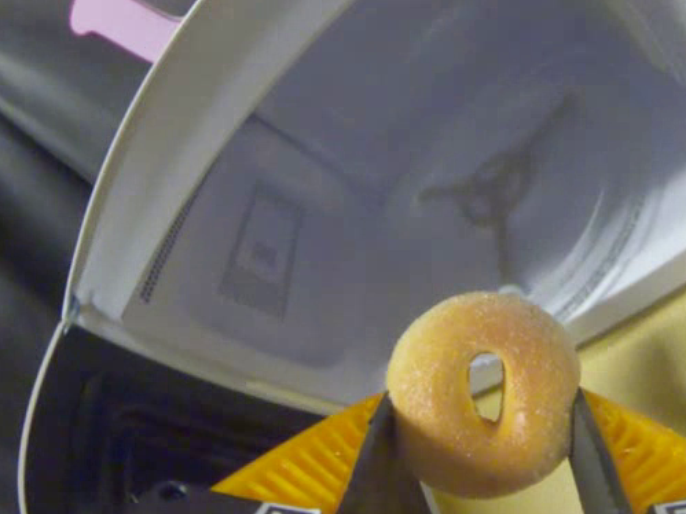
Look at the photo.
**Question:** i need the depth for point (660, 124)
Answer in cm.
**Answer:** Point (660, 124) sits about 18.7 centimeters away.

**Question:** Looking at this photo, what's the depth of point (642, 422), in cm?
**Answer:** About 9.3 centimeters.

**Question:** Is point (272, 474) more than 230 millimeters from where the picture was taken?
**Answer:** nope

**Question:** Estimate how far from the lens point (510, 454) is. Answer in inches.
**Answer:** Approximately 4.3 inches.

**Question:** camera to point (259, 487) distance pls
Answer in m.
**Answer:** Roughly 0.090 meters.

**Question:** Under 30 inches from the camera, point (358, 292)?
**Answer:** yep

